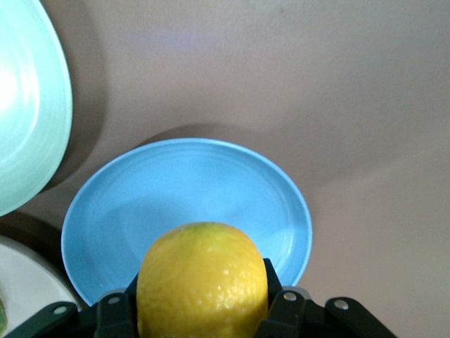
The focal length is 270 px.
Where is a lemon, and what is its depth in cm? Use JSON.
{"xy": [202, 288], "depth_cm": 11.0}
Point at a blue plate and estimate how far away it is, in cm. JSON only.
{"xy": [166, 184], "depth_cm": 21.3}
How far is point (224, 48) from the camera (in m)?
0.19
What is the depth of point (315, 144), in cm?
22.2
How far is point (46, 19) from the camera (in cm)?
16.3
